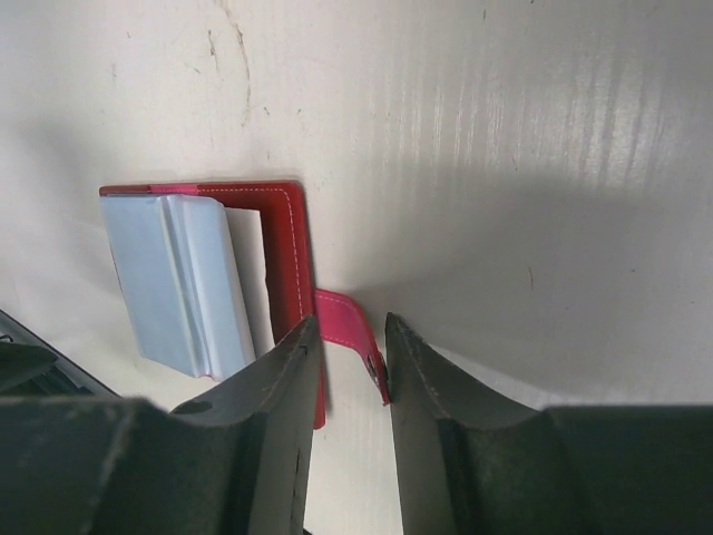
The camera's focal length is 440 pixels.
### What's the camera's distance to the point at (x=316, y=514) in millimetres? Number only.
219

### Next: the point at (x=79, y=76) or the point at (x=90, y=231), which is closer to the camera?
point at (x=79, y=76)

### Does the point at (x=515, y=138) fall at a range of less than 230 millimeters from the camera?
yep

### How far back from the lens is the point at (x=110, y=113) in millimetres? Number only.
220

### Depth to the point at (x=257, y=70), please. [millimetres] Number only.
155

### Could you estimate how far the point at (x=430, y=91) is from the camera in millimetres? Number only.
120

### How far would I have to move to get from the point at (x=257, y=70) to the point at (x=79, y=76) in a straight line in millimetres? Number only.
137

